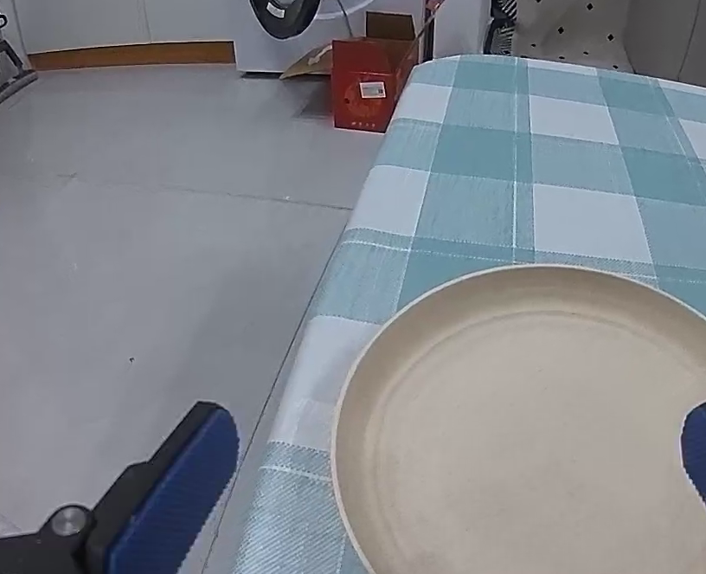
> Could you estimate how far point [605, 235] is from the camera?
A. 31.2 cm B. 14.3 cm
A
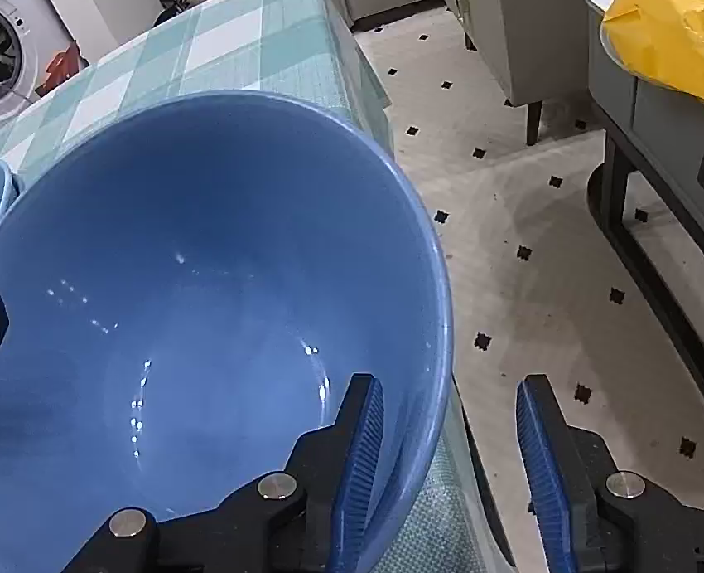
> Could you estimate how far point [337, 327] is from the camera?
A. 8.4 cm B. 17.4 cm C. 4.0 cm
B
